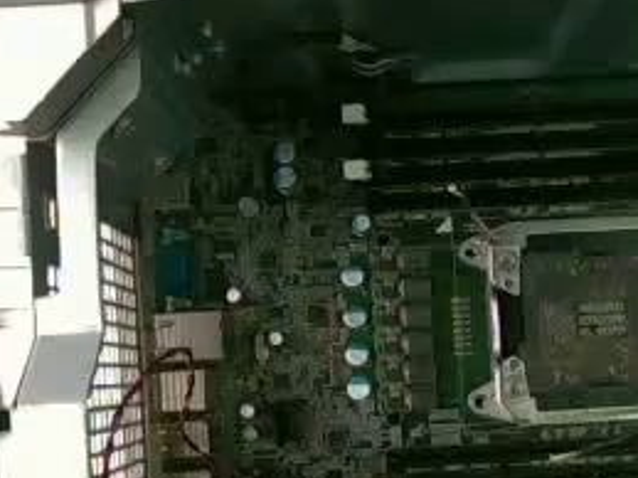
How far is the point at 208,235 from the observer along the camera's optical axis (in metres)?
0.368

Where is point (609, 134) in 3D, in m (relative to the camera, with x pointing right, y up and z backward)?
(0.108, 0.039, -0.364)

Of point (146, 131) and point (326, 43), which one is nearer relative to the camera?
point (146, 131)

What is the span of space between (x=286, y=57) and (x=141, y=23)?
0.100 meters

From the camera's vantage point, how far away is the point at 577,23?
312 millimetres

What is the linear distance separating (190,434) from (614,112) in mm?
195

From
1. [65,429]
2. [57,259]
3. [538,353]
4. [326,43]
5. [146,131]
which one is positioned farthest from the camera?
[538,353]

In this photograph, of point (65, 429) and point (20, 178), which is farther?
point (20, 178)

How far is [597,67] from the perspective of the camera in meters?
0.364

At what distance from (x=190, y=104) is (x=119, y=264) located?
2.12 inches

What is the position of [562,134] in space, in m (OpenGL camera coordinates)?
(0.091, 0.039, -0.365)

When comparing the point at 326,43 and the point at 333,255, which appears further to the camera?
the point at 333,255

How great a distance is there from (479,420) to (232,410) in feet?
0.297

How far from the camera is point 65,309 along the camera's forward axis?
230 mm

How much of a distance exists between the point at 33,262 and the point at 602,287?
0.691 ft

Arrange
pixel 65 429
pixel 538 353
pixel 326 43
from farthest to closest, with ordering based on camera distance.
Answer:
pixel 538 353, pixel 326 43, pixel 65 429

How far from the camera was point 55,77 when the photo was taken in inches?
8.89

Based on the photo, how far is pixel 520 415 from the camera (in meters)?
0.351

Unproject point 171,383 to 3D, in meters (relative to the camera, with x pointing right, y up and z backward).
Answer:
(-0.050, -0.049, -0.334)

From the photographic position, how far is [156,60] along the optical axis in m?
0.257

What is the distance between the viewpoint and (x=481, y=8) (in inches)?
11.47

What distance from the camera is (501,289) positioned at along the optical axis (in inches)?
14.09

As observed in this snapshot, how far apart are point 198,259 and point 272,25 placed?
0.334 ft
